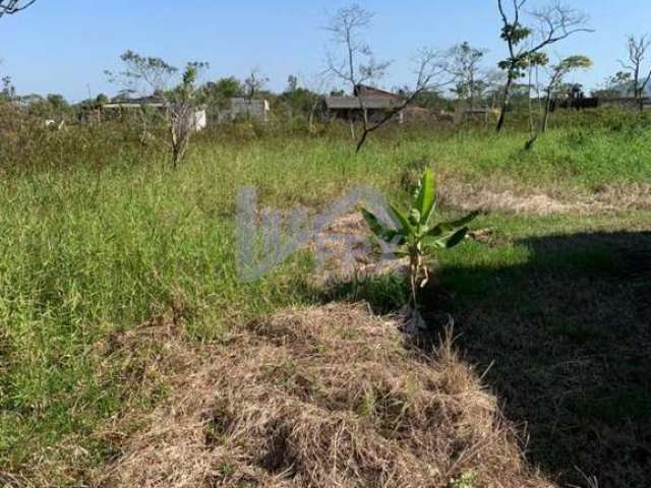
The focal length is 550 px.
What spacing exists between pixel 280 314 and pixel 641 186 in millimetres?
7654

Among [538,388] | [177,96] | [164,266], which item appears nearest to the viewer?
[538,388]

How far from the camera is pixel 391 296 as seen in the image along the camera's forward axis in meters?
3.79

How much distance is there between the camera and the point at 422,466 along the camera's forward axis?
7.49 feet

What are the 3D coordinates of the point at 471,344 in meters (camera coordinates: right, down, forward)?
(0.89, 0.61, 3.40)

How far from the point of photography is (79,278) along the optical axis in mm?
3205

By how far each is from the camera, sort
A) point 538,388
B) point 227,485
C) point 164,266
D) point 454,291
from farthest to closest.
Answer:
point 454,291
point 164,266
point 538,388
point 227,485

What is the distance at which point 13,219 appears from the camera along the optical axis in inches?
144

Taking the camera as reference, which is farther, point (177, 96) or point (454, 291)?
point (177, 96)

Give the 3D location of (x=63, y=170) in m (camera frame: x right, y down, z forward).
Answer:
(-2.85, -0.80, 6.04)

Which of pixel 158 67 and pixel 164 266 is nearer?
pixel 164 266

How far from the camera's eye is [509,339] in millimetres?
3439

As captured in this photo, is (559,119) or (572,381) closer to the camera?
(572,381)

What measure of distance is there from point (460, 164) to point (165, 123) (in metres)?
4.98

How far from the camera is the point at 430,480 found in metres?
2.22

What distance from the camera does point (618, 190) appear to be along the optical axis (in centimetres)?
859

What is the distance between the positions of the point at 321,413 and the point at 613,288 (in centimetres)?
285

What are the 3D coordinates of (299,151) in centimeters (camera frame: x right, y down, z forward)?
(-46, -162, 977)

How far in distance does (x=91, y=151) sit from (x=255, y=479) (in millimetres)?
6012

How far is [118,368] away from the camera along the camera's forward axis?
9.01 feet

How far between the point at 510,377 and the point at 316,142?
901cm

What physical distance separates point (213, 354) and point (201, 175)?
4.24 meters

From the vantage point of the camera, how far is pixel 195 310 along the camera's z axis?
3.31 meters
